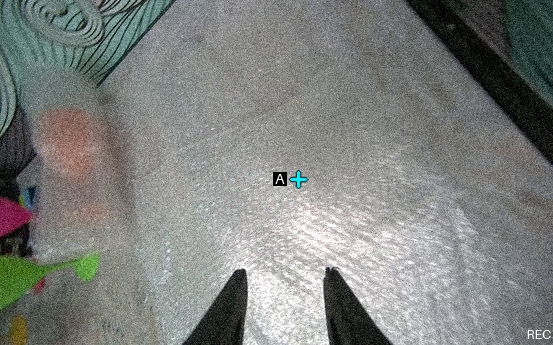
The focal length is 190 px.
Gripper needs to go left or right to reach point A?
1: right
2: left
1
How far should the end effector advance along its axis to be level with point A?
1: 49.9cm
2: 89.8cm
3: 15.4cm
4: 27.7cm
3
